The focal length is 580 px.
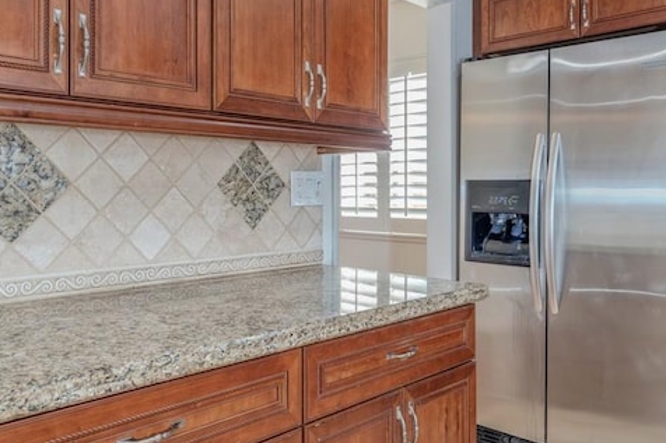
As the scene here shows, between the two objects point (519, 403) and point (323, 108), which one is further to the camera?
point (519, 403)

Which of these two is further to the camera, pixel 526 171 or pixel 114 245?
pixel 526 171

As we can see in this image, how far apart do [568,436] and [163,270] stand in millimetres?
1914

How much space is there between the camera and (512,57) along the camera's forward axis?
268cm

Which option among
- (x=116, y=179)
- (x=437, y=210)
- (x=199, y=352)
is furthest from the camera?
(x=437, y=210)

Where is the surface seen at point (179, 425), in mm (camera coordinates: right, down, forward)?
(-279, 370, 1059)

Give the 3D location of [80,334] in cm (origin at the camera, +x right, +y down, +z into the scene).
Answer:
(-51, 23, 115)

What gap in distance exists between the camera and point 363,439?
1427mm

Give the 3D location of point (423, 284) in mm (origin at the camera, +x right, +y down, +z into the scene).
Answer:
(270, 189, 1798)

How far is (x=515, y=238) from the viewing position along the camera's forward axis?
8.90 ft

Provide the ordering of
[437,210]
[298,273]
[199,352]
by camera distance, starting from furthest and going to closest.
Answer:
1. [437,210]
2. [298,273]
3. [199,352]

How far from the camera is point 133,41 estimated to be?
1.32 meters

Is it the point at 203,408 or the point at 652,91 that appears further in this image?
the point at 652,91

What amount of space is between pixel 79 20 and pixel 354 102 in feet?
2.89

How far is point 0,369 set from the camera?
0.93m

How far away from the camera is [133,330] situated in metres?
1.19

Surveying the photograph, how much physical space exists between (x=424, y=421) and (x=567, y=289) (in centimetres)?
124

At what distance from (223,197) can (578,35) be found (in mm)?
1778

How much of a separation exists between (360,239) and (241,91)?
2.76 metres

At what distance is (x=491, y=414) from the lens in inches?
111

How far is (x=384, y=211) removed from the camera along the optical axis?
412 cm

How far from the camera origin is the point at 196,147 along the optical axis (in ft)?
5.90

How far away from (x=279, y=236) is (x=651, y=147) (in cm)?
149
